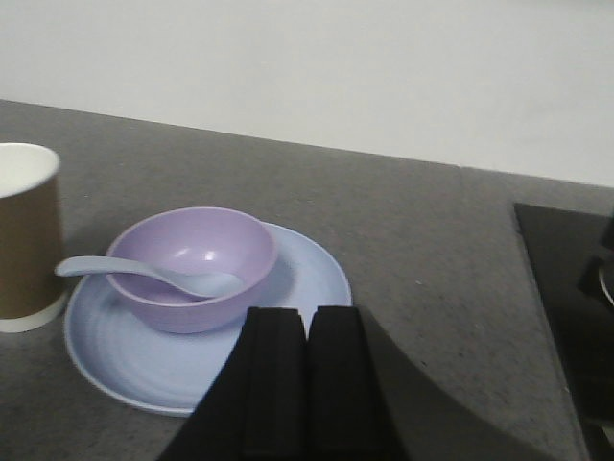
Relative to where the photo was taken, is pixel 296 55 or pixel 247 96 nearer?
pixel 296 55

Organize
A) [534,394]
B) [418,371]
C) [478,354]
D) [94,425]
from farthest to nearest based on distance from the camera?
1. [478,354]
2. [534,394]
3. [94,425]
4. [418,371]

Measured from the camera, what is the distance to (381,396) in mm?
79

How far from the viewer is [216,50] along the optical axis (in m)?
0.69

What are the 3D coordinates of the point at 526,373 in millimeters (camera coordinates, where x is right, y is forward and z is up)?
(170, 373, -125)

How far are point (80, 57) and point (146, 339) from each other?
55.3cm

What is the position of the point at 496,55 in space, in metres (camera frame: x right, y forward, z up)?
(0.241, 0.613, 0.200)

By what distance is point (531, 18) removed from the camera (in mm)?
585

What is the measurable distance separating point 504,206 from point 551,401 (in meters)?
0.29

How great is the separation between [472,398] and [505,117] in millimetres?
423

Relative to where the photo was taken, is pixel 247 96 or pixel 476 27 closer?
pixel 476 27

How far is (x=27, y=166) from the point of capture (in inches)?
14.86

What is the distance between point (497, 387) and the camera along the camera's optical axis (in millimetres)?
360

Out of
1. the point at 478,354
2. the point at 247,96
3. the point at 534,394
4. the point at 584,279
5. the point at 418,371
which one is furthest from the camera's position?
the point at 247,96

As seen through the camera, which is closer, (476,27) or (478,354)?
(478,354)

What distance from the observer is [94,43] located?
28.63 inches

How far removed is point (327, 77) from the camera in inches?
26.53

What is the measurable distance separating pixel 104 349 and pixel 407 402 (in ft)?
1.09

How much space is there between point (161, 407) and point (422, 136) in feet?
1.70

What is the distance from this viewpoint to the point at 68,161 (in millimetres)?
636

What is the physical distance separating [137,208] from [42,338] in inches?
7.82

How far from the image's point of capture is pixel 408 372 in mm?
87

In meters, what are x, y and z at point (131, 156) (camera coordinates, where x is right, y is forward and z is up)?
(-0.241, 0.659, 0.078)
